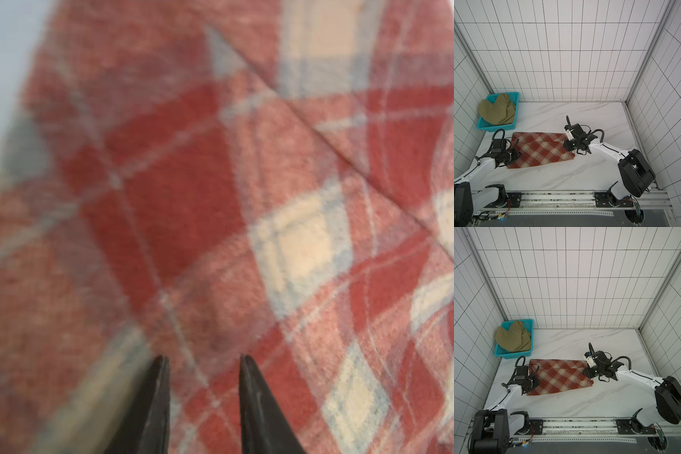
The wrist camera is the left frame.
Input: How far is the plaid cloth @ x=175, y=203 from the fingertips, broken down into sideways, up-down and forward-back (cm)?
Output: left 0.6 centimeters, up 5.2 centimeters, forward 1.7 centimeters
